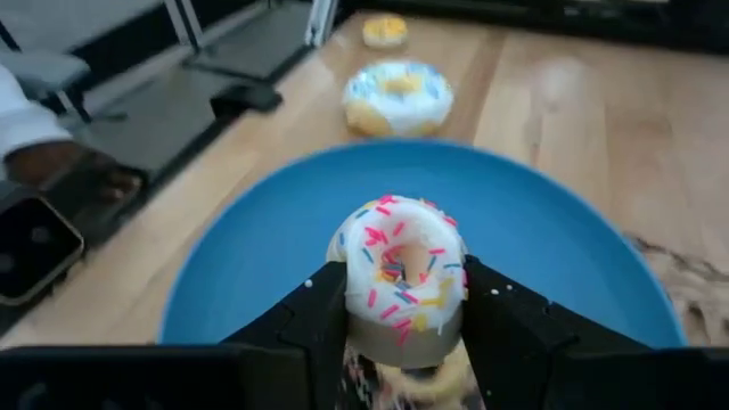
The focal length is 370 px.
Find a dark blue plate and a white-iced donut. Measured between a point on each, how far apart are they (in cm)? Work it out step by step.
Dark blue plate: at (535, 232), depth ≈ 18.4 cm
White-iced donut: at (399, 244), depth ≈ 10.0 cm
Gap in the image plane ≈ 7.5 cm
Depth gap = 18.4 − 10.0 = 8.4 cm
Distance = √(gap in the image plane² + depth gap²) = √(7.5² + 8.4²) = 11.3 cm
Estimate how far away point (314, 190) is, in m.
0.206
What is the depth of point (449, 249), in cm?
9.6
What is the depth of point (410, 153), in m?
0.214
